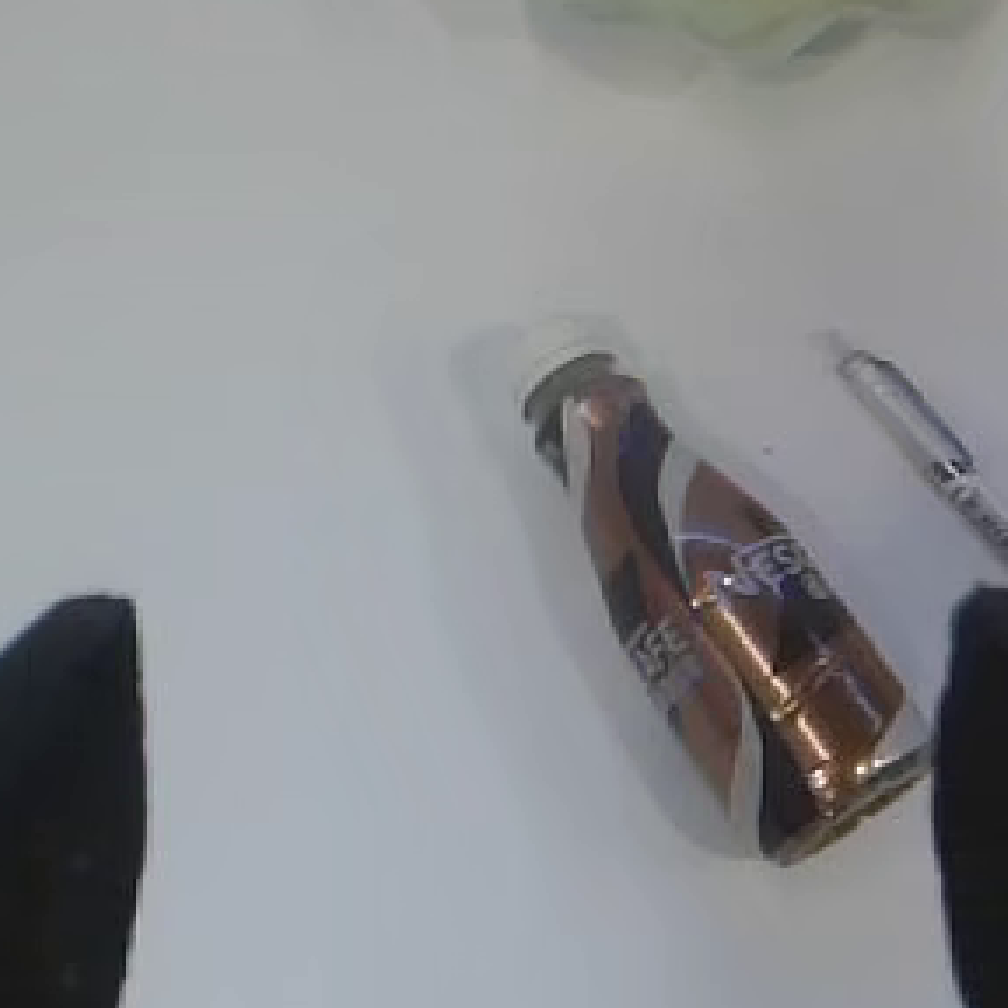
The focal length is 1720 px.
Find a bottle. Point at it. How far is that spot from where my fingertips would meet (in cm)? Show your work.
Where the fingertips would meet: pixel (541, 716), depth ≈ 12.0 cm
Bottle: pixel (792, 712), depth ≈ 44.0 cm
Forward = object depth − fingertip depth = 44.0 − 12.0 = 32.0 cm
Right of the fingertips ≈ 7.0 cm
Down from the fingertips ≈ 8.3 cm
Straight-line distance = √(forward² + right² + down²) = √(32.0² + 7.0² + 8.3²) = 33.8 cm
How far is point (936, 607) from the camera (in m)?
0.511
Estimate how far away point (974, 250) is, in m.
0.571
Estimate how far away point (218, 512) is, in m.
0.522
